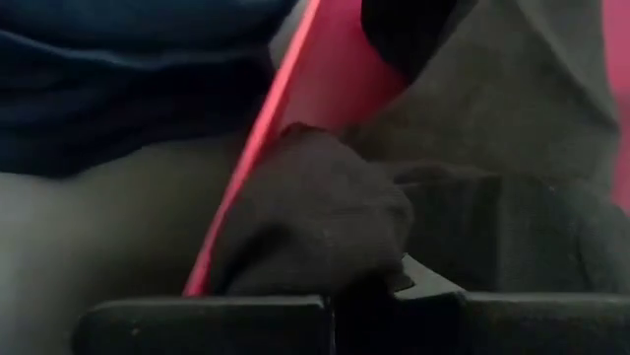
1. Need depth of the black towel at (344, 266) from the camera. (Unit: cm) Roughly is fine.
It's roughly 7 centimeters from the lens.
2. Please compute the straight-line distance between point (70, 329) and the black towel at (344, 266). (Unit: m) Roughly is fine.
It comes to 0.10 meters.
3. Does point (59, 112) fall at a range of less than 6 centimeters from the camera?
No.
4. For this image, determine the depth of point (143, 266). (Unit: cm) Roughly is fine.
It's 12 centimeters away.
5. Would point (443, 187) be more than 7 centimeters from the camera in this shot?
Yes.
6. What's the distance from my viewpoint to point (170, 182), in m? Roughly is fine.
Maybe 0.12 meters.
